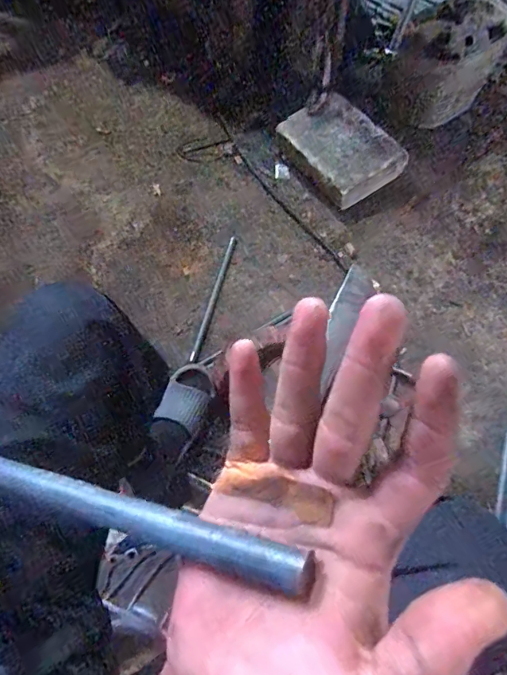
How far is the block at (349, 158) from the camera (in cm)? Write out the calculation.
Edge pixels: (302, 108), (380, 189)
Real size ≈ 28.6 cm
Size in pixels = √((380 − 302)² + (189 − 108)²) = 112 px
Focal length ≈ 450 px
Distance from the camera = focal length × real size / size in pixels = 450 × 28.6 / 112 = 114.9 cm
